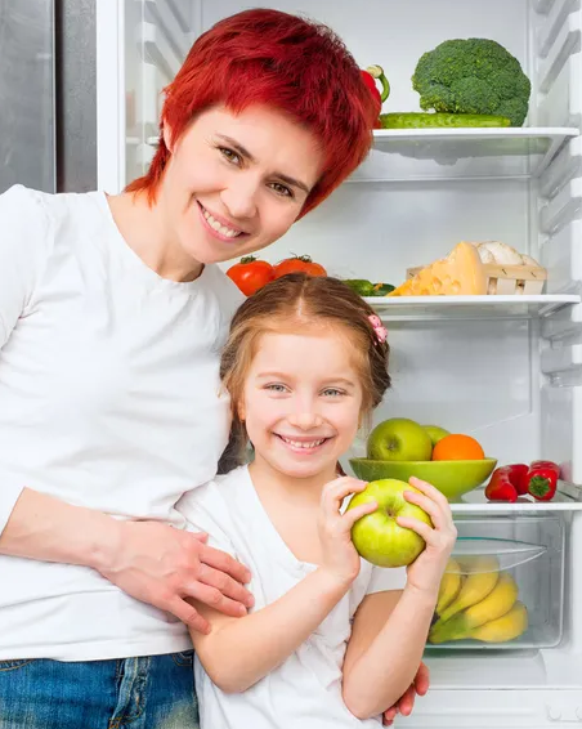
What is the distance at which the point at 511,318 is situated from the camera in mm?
2039

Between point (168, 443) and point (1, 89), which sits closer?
point (168, 443)

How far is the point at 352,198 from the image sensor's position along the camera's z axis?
6.90ft

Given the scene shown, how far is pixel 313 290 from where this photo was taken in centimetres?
132

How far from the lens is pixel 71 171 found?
1969 mm

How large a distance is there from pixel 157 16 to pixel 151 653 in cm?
121

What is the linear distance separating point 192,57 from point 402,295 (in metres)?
0.76

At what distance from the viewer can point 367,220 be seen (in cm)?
210

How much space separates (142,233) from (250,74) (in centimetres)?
25

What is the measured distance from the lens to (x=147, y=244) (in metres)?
1.20

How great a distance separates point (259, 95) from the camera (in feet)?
3.53

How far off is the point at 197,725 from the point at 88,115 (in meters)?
1.29

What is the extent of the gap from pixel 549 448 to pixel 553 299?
17.9 inches

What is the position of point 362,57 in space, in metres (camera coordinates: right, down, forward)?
(0.16, -0.70, 2.12)

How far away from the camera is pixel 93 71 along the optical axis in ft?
6.50

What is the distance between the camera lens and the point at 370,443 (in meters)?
1.78

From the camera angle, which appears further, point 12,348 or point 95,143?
point 95,143

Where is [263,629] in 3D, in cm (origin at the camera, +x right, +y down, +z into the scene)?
(-3, 31, 110)

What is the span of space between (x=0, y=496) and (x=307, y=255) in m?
1.09

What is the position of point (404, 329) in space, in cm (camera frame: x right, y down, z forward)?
(26, -8, 209)

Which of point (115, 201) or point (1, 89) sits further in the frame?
point (1, 89)
